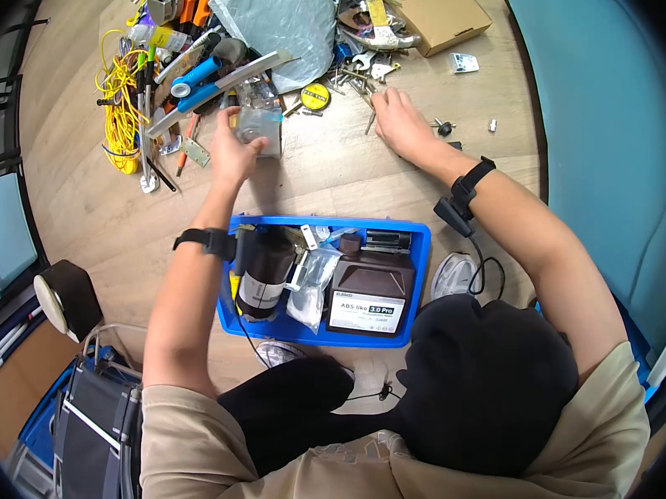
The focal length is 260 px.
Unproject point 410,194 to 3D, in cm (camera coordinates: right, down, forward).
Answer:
(15.2, -10.8, 47.8)

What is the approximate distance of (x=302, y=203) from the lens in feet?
1.670

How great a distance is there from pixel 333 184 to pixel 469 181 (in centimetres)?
26.4

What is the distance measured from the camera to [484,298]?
1.862ft

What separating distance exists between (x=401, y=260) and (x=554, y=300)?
12.80 inches

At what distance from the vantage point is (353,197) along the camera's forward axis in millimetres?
493

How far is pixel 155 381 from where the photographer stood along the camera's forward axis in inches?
8.09

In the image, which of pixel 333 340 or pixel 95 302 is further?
pixel 95 302

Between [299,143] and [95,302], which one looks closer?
[299,143]

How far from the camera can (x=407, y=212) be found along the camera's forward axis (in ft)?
1.625

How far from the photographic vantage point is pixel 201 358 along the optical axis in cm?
27.5

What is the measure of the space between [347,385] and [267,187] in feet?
1.767

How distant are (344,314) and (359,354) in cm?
24.9

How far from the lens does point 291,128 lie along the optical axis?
0.450m

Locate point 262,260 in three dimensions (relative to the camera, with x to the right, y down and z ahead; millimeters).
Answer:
(-133, 21, 472)

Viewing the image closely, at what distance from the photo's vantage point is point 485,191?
0.913ft

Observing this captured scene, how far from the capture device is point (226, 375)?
0.765m

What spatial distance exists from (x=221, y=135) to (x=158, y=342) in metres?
0.306

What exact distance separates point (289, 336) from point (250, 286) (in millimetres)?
161

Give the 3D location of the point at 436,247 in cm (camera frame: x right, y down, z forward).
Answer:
(22.4, -0.5, 52.4)
